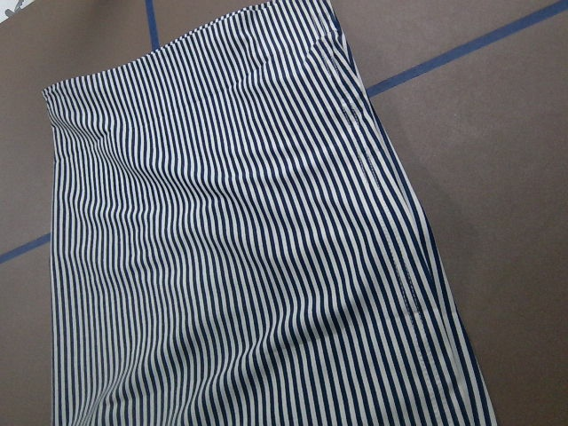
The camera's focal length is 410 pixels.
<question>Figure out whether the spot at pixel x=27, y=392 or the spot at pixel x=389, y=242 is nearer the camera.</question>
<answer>The spot at pixel x=389, y=242.</answer>
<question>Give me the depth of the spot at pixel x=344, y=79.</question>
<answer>About 34.7 cm.</answer>
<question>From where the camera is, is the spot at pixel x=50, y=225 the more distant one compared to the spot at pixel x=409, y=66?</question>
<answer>Yep.</answer>
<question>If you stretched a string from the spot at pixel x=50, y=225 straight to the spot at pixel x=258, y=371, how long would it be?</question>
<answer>About 28.6 cm.</answer>
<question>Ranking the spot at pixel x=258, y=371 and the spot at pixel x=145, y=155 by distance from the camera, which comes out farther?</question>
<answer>The spot at pixel x=145, y=155.</answer>
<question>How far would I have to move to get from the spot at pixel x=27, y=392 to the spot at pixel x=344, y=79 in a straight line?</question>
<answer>About 39.7 cm.</answer>
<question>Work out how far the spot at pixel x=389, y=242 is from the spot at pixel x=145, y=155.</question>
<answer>About 25.9 cm.</answer>
